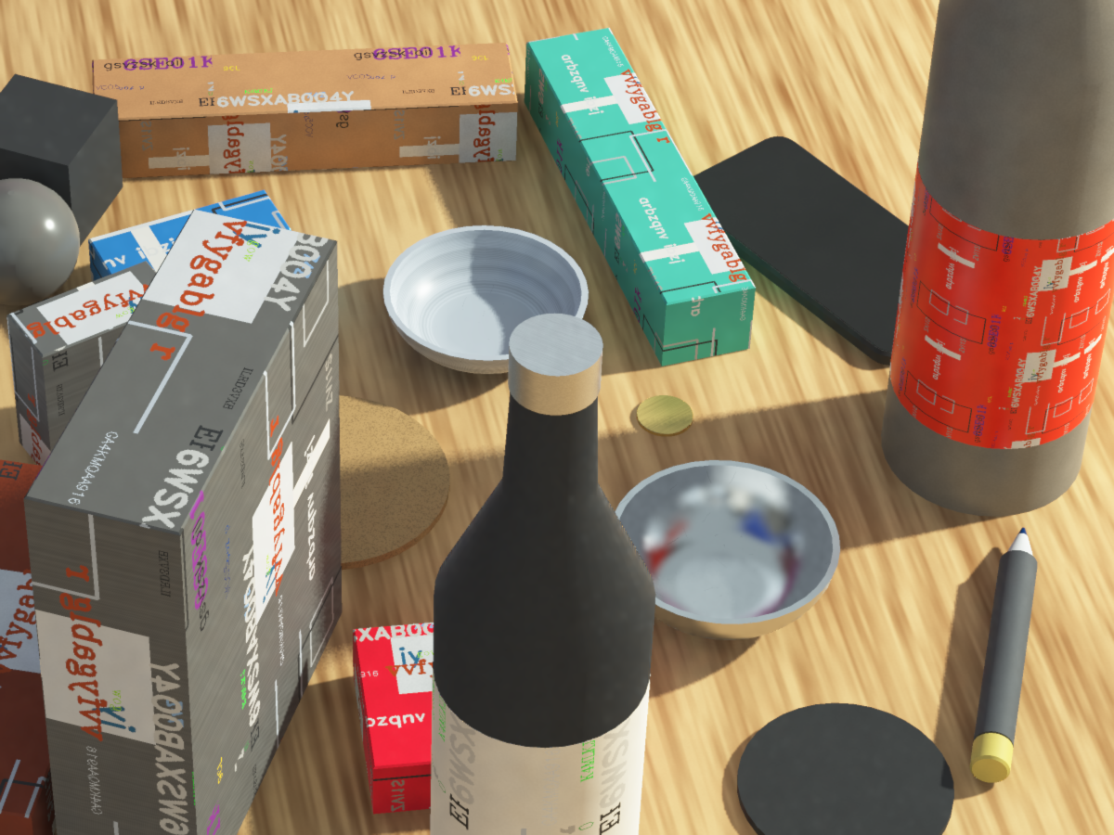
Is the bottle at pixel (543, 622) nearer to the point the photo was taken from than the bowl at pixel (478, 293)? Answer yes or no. yes
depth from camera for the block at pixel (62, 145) 5.2 ft
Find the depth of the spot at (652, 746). 4.6 ft
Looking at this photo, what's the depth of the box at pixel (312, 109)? 5.3 ft
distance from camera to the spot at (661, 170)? 5.2 ft
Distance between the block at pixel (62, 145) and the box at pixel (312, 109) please 0.4 ft
